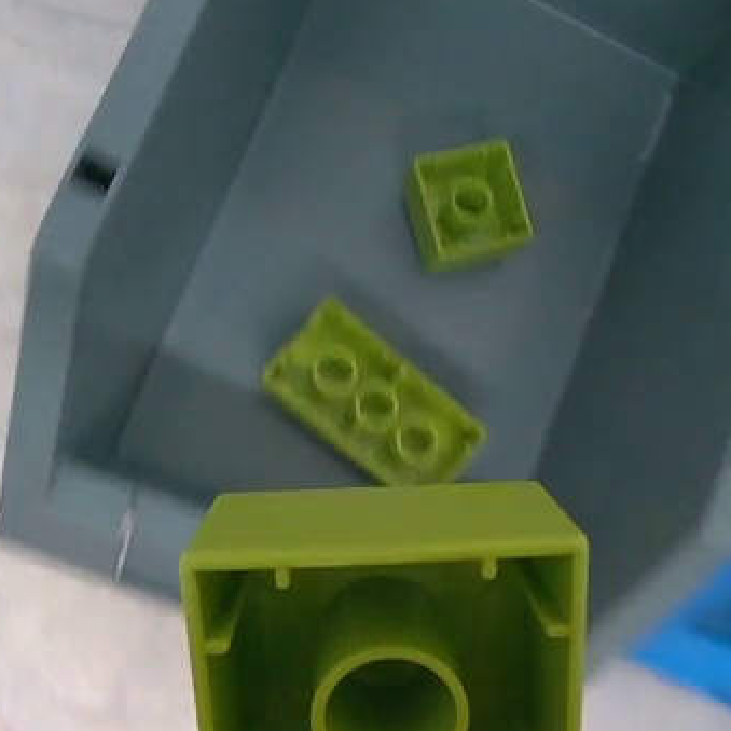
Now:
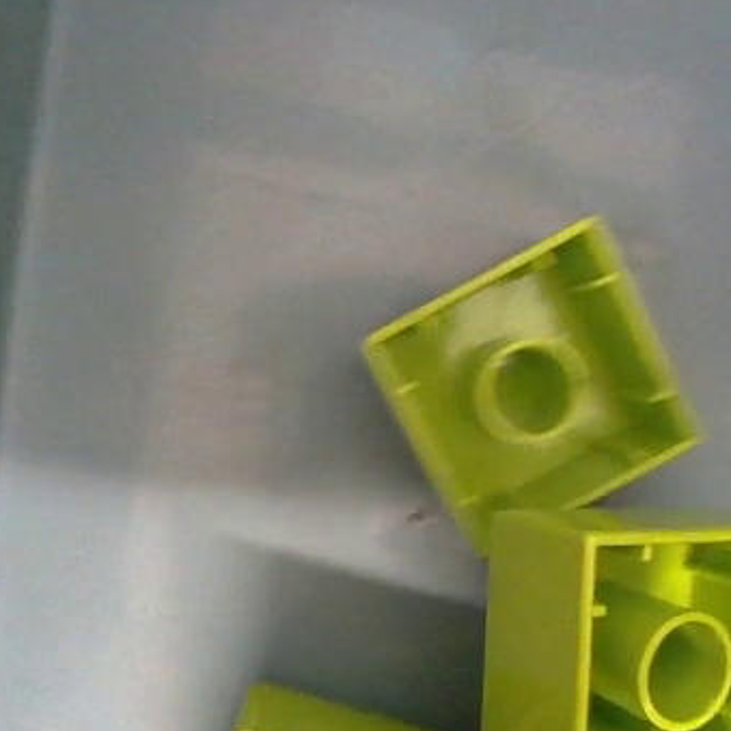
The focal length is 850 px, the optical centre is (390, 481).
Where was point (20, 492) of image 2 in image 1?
[230, 215]
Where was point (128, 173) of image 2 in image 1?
[310, 98]
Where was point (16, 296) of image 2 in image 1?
[252, 132]
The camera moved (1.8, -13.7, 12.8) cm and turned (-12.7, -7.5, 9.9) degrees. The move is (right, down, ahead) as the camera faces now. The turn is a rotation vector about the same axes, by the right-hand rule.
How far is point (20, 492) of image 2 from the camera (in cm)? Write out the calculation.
In image 1: (230, 215)
Lens distortion: small
Corrected for the turn = (230, 215) rotated by (12.7, 7.5, -9.9) degrees = (270, 23)
Parallax in y = 23 − 492 = -469 px
Pixels from centre = 23 − 481 = -458 px
Depth = (focal length × move down − pixels from centre × move ahead) / parallax = (850 × (-13.7) − (-458) × 12.8) / (-469) = (-11645 − (-5862.4)) / (-469) = -5782.6 / (-469) = 12.3 cm
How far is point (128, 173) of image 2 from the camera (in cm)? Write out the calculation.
In image 1: (310, 98)
Lens distortion: small
Corrected for the turn = (310, 98) rotated by (12.7, 7.5, -9.9) degrees = (328, -139)
Parallax in y = -139 − 173 = -312 px
Pixels from centre = -139 − 481 = -620 px
Depth = (focal length × move down − pixels from centre × move ahead) / parallax = (850 × (-13.7) − (-620) × 12.8) / (-312) = (-11645 − (-7936)) / (-312) = -3709 / (-312) = 11.9 cm
